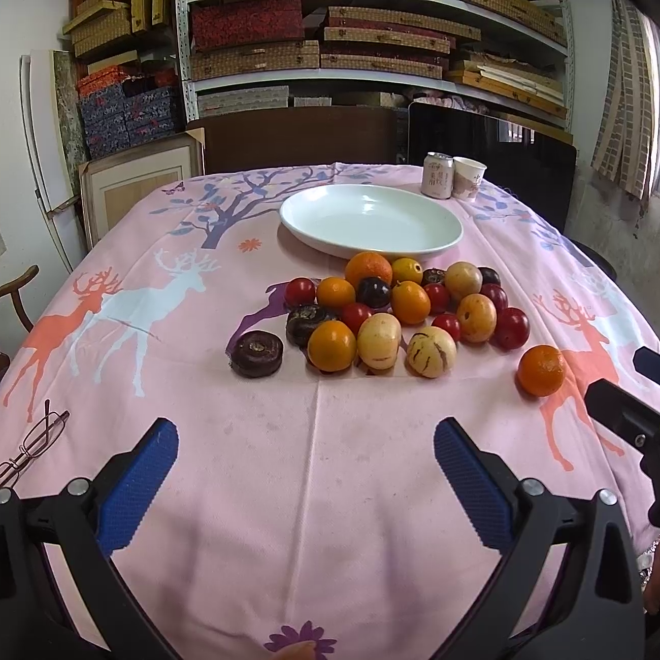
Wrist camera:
<question>If the dark fruit seen at 257,351 slid into the small red tomato seen at 437,294, which way would the small red tomato seen at 437,294 get knocked from the camera's view, right or left?</question>
<answer>right</answer>
<question>If you faced the camera, which of your ears, right or left, would be nearer to the small red tomato seen at 437,294?</question>
<answer>left</answer>
